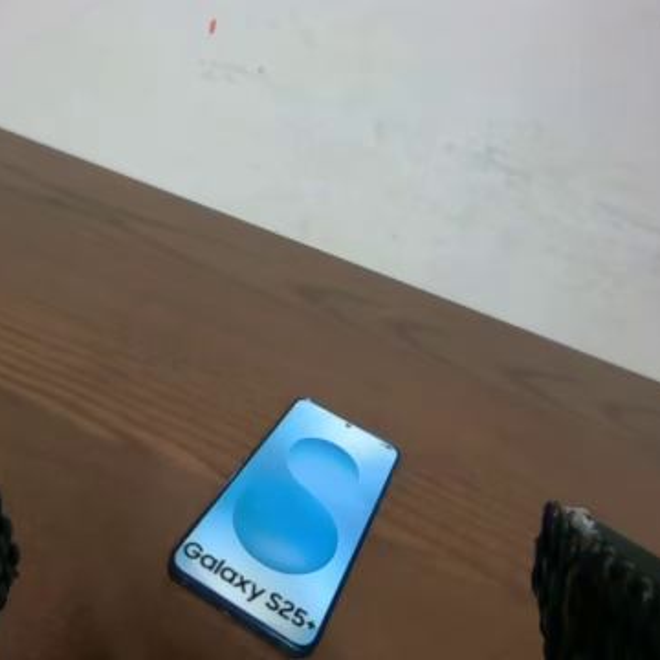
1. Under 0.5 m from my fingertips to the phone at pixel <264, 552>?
Yes
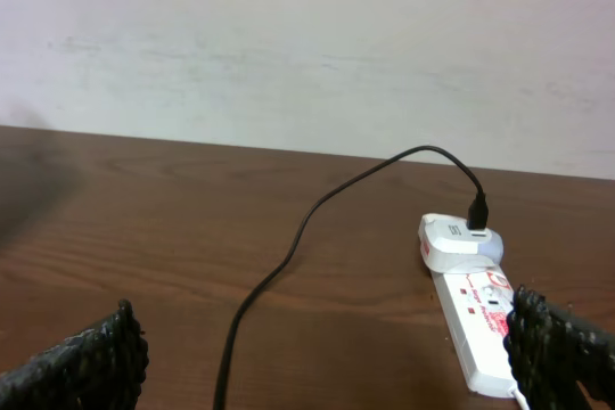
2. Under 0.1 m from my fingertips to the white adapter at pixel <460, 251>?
No
